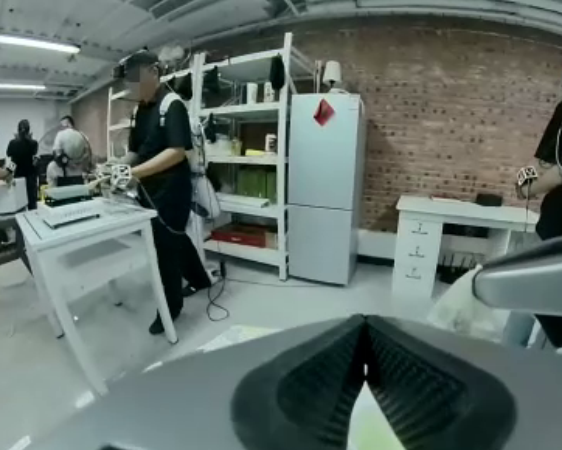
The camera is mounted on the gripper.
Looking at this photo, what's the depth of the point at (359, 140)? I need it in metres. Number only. 1.586
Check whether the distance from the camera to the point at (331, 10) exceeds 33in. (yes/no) yes
